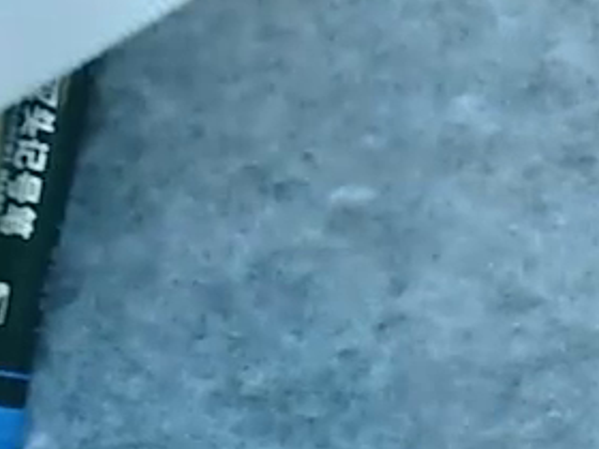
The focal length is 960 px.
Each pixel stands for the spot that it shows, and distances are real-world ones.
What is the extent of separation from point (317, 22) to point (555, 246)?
5.0cm

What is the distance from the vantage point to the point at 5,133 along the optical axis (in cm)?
14.8

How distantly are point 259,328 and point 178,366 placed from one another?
0.013 metres

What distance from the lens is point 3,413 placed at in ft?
0.456

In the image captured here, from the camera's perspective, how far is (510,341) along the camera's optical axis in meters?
0.135

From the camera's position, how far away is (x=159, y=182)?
0.492 ft

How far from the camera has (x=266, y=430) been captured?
0.138 meters

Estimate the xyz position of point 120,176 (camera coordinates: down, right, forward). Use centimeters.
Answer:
(-0.7, -2.7, 15.1)

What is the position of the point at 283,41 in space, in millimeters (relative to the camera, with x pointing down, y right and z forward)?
(-28, -2, 152)

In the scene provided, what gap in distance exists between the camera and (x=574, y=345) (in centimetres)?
13.3

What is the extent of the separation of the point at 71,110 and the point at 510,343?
0.235 feet

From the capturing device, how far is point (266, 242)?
0.145 metres

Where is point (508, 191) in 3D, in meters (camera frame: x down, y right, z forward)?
(-0.005, 0.030, 0.140)

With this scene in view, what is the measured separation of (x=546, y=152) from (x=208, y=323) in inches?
2.19

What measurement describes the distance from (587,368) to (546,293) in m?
0.012

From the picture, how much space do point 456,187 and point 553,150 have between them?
15mm

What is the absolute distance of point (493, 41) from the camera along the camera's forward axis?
0.146 m

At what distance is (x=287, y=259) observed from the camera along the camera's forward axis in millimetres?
144
